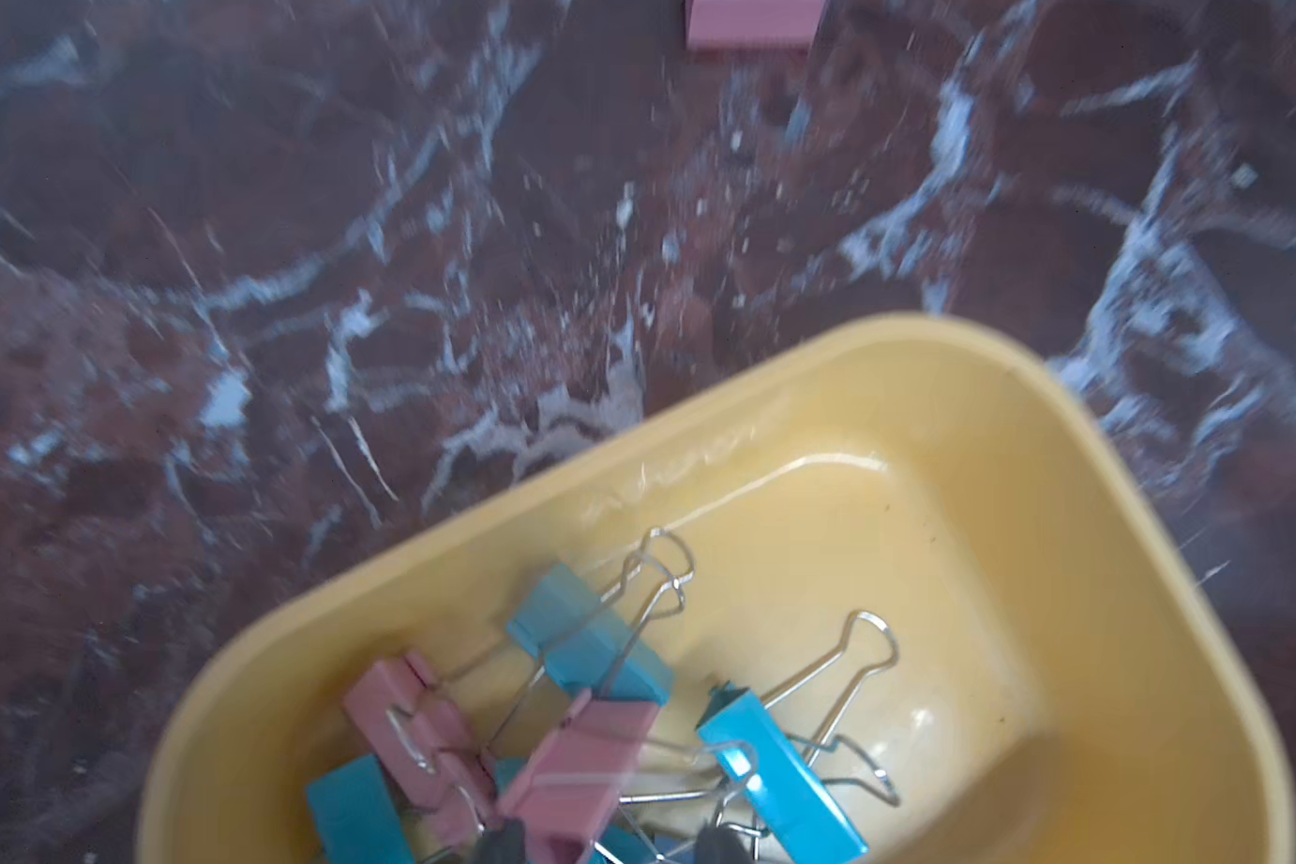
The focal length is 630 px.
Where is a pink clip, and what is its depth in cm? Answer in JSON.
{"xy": [744, 8], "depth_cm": 24.2}
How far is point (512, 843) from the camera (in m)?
0.090
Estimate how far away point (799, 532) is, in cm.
21.5
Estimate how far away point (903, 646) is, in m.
0.210
